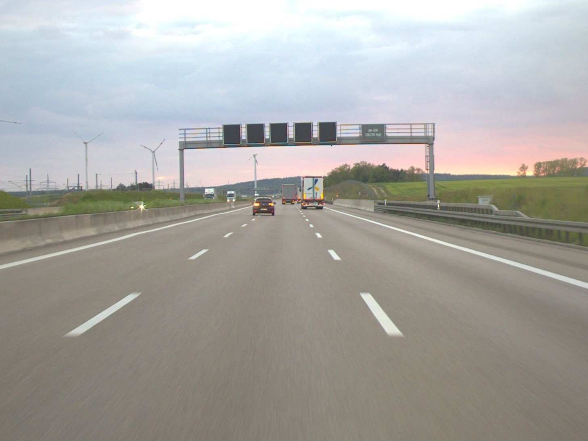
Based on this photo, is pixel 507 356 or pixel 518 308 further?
pixel 518 308

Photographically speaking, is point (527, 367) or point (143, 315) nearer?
point (527, 367)

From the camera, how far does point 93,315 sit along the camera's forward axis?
56.7 feet

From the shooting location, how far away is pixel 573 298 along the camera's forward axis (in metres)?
20.3

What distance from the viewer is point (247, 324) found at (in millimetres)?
16201

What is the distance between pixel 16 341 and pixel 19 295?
6.23 meters

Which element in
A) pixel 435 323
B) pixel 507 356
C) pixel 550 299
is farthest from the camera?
pixel 550 299

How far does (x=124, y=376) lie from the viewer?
38.0 feet

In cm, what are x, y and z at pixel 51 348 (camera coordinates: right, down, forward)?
(-236, 124, 1346)

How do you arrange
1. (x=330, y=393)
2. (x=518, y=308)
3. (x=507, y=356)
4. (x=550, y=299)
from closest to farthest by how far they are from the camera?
(x=330, y=393), (x=507, y=356), (x=518, y=308), (x=550, y=299)

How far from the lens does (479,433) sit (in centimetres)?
879

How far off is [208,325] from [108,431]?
7.22 meters

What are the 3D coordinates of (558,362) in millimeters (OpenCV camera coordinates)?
(2440, 1306, 12720)

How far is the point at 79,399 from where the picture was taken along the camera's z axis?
33.7 feet

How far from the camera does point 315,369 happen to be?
12.1 metres

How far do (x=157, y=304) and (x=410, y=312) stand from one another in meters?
3.52

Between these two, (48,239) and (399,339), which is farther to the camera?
(48,239)

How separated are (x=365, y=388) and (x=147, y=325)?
559 cm

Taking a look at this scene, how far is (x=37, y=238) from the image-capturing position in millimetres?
37653

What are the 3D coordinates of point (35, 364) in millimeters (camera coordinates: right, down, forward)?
(-2304, 1273, 12305)

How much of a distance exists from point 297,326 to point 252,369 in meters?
4.15

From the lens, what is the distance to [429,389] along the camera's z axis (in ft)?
35.4

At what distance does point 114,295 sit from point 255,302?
254 cm
